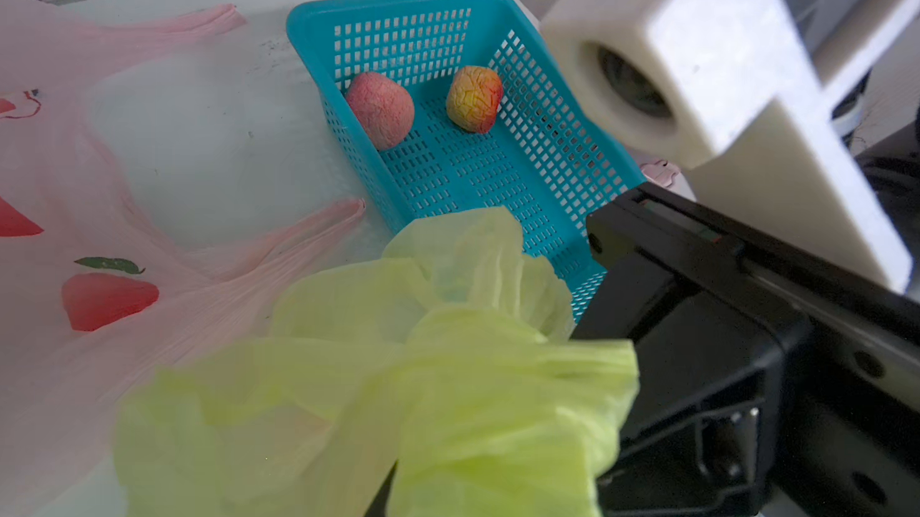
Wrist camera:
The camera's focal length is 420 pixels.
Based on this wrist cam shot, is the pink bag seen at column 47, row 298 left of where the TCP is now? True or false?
true
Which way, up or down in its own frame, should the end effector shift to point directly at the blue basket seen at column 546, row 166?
Move the gripper down.
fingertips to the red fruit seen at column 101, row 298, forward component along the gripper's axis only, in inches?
Something like 7.3 inches.
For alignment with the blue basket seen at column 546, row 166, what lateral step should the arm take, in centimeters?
About 7.2 centimeters right.
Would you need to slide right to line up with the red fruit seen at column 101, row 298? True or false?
false
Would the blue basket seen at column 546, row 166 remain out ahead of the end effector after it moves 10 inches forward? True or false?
true
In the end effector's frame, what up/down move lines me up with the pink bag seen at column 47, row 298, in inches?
Shift 3.1 inches down.
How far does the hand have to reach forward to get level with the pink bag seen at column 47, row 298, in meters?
Close to 0.177 meters.
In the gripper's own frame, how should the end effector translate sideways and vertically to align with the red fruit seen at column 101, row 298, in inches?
Shift 10.9 inches left and 3.4 inches down.
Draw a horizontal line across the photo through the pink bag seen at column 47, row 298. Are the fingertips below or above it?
In the photo, the fingertips are below the pink bag seen at column 47, row 298.
